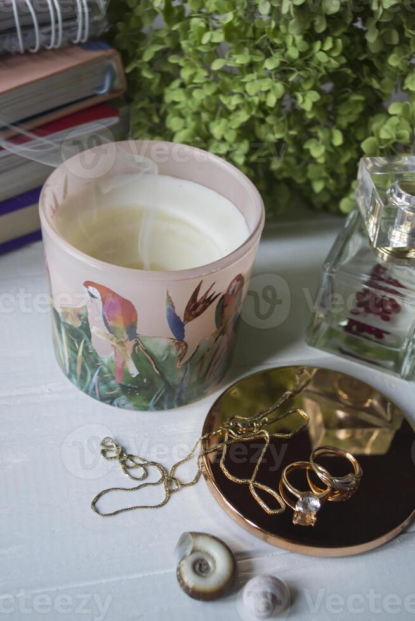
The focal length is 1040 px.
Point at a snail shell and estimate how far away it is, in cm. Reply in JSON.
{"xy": [204, 566], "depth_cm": 39.5}
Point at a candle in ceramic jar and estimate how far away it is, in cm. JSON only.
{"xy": [152, 222], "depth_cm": 47.9}
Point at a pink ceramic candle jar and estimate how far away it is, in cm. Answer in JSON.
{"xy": [139, 304], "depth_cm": 40.5}
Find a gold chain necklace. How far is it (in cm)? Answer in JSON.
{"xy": [230, 438], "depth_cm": 43.6}
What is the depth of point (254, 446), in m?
0.435
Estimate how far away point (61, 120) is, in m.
0.496
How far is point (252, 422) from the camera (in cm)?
44.3
